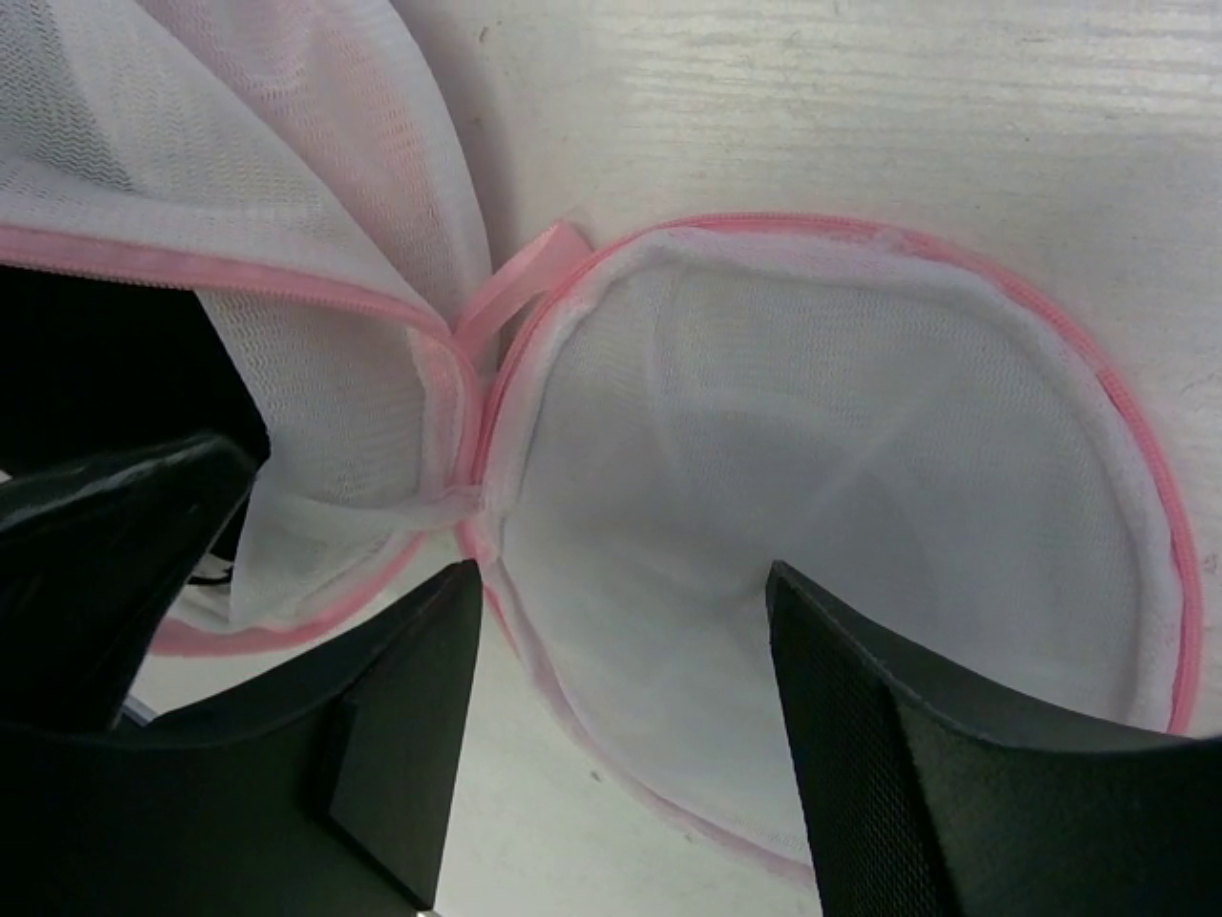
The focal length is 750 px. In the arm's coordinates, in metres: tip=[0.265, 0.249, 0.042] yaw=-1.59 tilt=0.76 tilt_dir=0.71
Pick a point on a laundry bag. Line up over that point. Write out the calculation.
Laundry bag: pixel (722, 396)
Where the gripper would land: (686, 515)
Error right in the image ≈ 0.008 m
Error up in the image ≈ 0.028 m
Image right, in the arm's axes = (cos(yaw), sin(yaw)) = (cos(-1.59), sin(-1.59)) = (-0.019, -1.000)
Image up, in the arm's axes = (-sin(yaw), cos(yaw)) = (1.000, -0.019)
Move = error right × image right + error up × image up = 0.008 × (-0.019, -1.000) + 0.028 × (1.000, -0.019) = (0.028, -0.009) m
Goal = tip + move = (0.265, 0.249) + (0.028, -0.009) = (0.293, 0.240) m
Length of the move = √(0.028² + (-0.009)²) = 0.029 m
Lined up to begin with (within 0.02 m)? 0.029 ≥ 0.02, so no
